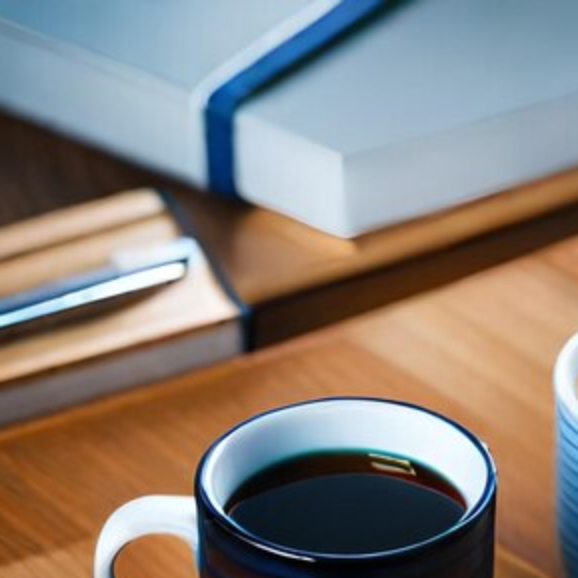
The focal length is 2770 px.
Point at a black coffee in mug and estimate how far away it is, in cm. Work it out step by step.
Pixel: (347, 503)
Opposite edges: (227, 503), (465, 503)
Span in the image = 465 − 227 = 238 px
Actual span ≈ 6.9 cm
Distance = focal length × actual span ÷ span in the image = 2770 × 6.9 ÷ 238 = 80.3 cm
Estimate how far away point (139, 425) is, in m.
0.932
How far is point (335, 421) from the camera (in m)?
0.814
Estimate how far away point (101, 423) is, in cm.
93.3
